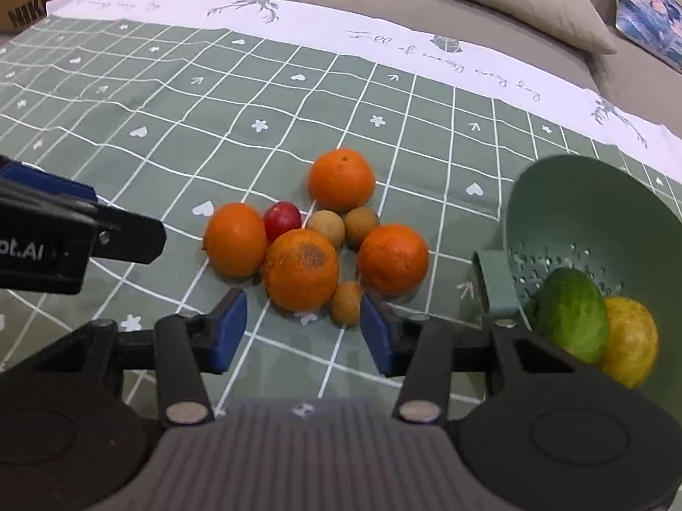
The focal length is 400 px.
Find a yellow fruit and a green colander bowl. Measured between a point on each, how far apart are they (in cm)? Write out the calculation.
Yellow fruit: at (326, 223), depth ~ 25.0 cm
Green colander bowl: at (574, 211), depth ~ 24.7 cm
Difference in the image plane ~ 18.6 cm
Depth difference = 25.0 - 24.7 = 0.3 cm
Total distance = sqrt(difference in the image plane**2 + depth difference**2) = sqrt(18.6**2 + 0.3**2) = 18.6 cm
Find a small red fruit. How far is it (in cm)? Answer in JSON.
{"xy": [282, 218], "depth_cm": 25.1}
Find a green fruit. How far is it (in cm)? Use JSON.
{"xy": [568, 311], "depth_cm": 13.8}
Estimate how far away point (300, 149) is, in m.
0.326
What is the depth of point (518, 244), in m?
0.256
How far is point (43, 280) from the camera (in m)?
0.074
